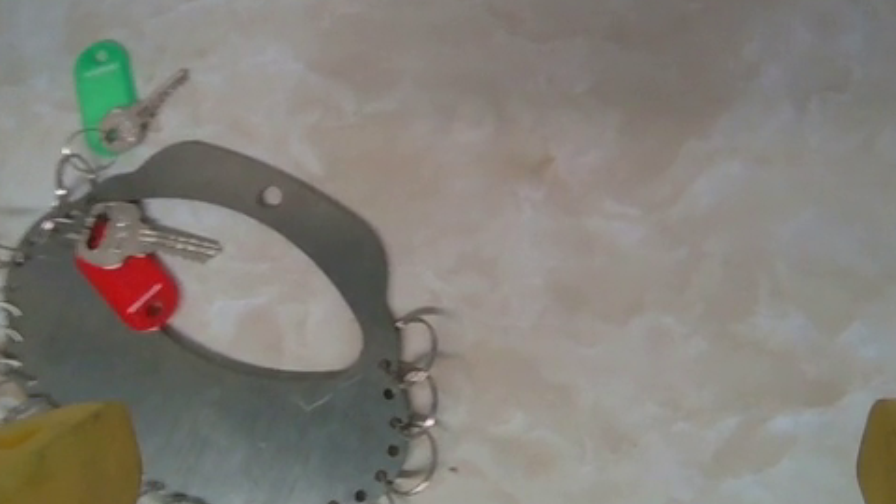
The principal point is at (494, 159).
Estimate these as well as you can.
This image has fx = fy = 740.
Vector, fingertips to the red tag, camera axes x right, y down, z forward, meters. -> (-0.132, 0.013, 0.177)
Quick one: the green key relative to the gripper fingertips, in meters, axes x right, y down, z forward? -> (-0.156, -0.064, 0.199)
